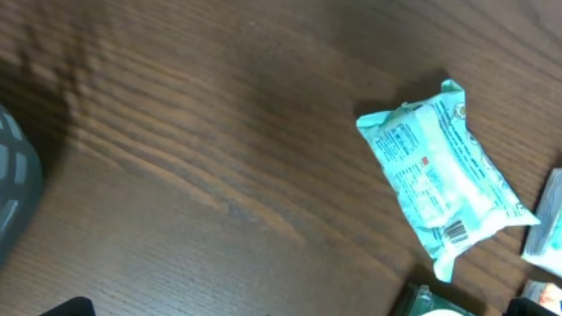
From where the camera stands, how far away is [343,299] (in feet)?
0.938

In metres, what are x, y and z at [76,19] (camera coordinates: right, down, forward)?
(-0.148, -0.100, 0.311)

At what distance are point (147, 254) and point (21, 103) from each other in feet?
0.452

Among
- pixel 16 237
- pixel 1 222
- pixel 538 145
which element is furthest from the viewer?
pixel 538 145

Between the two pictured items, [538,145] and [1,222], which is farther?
[538,145]

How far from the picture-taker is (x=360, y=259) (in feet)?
0.957

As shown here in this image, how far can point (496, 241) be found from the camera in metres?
0.300

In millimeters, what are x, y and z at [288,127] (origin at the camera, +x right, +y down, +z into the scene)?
(5, -22, 306)

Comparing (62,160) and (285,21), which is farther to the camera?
(285,21)

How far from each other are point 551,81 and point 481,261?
0.155 m

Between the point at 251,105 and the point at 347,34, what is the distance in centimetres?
9.2

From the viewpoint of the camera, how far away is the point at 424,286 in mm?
269

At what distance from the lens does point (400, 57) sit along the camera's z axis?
1.054ft

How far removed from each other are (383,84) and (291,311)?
178 millimetres

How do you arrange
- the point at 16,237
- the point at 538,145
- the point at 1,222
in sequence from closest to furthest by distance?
the point at 1,222 < the point at 16,237 < the point at 538,145

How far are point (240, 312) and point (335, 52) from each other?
0.659ft

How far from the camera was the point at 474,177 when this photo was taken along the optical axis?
266 millimetres

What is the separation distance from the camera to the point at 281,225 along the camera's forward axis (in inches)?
11.53

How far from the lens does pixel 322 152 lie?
0.997 feet

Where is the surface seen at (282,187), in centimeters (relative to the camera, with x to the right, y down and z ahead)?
(0.2, 2.1, 29.8)

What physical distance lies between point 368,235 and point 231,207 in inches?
3.89

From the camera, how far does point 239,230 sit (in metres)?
0.291

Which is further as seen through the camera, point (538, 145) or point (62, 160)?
point (538, 145)
